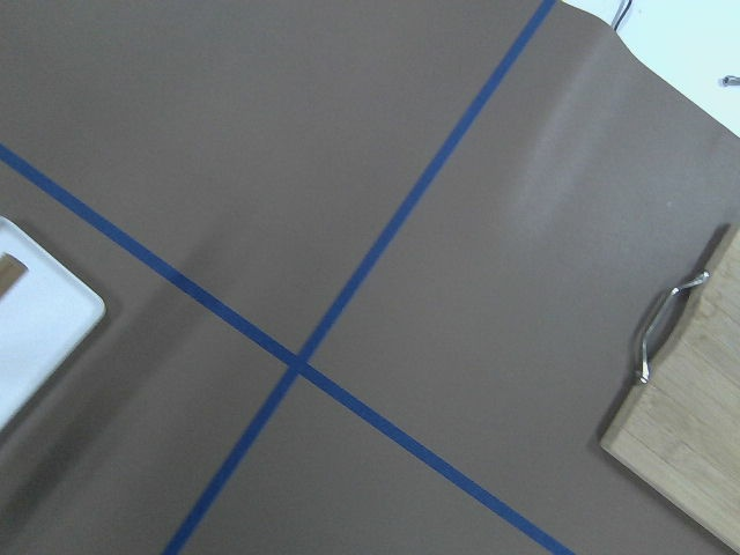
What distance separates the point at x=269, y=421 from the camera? 41.2 centimetres.
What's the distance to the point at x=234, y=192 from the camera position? 42.9 centimetres.
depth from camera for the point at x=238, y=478 40.4 centimetres.
